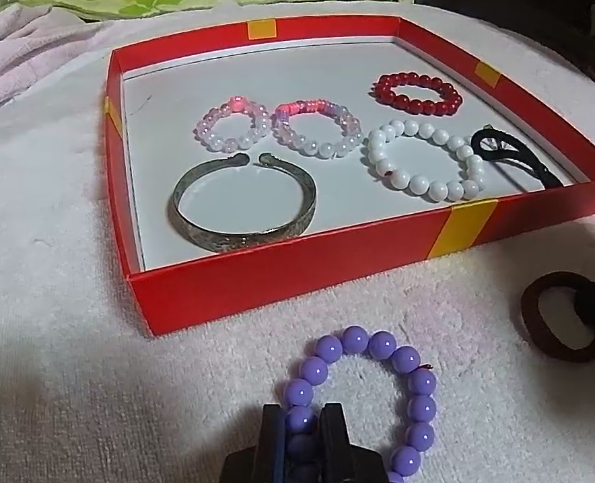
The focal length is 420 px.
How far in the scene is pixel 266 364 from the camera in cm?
13.4

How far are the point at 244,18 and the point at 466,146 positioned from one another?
0.376 metres

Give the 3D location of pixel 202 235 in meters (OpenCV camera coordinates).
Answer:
(-0.037, -0.003, 0.159)

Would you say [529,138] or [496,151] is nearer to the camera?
[496,151]

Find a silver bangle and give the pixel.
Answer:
[244,212]

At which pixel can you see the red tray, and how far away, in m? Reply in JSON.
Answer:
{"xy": [332, 259], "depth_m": 0.142}

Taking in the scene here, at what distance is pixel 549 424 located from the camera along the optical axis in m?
0.117

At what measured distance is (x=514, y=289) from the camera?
6.26 inches

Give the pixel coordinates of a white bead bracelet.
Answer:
(423,159)

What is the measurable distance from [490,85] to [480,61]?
23 millimetres

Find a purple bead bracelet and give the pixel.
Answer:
(382, 381)

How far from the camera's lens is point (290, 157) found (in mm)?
210

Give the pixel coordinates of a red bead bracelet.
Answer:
(416, 93)

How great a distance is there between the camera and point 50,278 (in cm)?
16.4

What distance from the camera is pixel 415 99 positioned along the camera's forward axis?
250 millimetres

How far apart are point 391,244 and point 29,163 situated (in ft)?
0.762

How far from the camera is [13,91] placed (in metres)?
0.377

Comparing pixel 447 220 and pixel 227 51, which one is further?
pixel 227 51

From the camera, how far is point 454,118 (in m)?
0.259

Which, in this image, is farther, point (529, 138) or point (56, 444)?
point (529, 138)

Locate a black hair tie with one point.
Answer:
(513, 152)

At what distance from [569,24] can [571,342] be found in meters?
0.910

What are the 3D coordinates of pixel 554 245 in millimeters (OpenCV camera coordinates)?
(130, -3, 181)
